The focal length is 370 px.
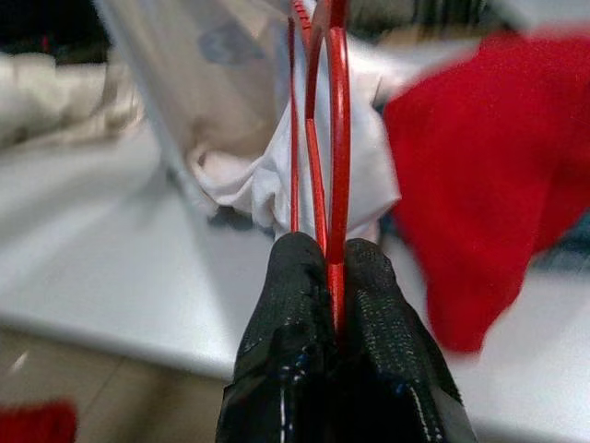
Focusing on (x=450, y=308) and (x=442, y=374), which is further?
(x=450, y=308)

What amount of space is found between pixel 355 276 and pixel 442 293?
152 millimetres

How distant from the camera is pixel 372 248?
0.087m

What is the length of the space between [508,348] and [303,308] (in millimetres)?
195

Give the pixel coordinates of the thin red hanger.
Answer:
(331,139)

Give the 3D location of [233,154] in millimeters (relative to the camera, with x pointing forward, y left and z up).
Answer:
(342, 59, 59)

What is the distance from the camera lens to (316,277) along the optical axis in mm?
73

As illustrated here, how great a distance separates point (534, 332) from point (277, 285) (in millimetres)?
208

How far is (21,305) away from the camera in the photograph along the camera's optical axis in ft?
0.963

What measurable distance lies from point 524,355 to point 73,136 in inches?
25.05

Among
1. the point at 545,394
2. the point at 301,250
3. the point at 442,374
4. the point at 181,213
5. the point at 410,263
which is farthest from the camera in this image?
the point at 181,213

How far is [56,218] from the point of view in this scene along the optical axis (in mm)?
402

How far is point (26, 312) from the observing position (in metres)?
0.286

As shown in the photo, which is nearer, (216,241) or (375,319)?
(375,319)

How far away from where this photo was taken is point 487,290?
0.196 metres

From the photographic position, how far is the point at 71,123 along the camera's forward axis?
22.58 inches

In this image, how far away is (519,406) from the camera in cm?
18.5

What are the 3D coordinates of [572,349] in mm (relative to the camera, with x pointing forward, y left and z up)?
(204, -152, -72)
